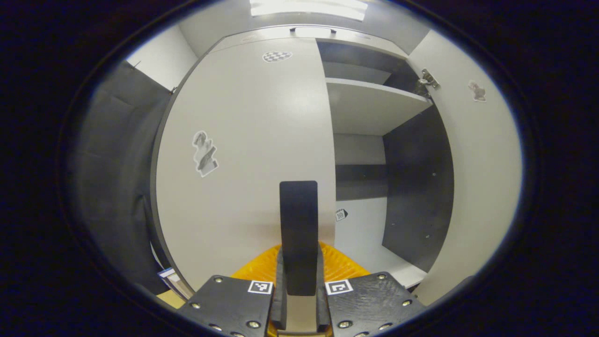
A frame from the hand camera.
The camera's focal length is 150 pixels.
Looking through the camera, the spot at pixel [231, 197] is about 15.2 centimeters away.
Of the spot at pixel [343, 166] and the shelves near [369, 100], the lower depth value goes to the shelves near [369, 100].
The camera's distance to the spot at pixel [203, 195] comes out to 15.4 centimeters.
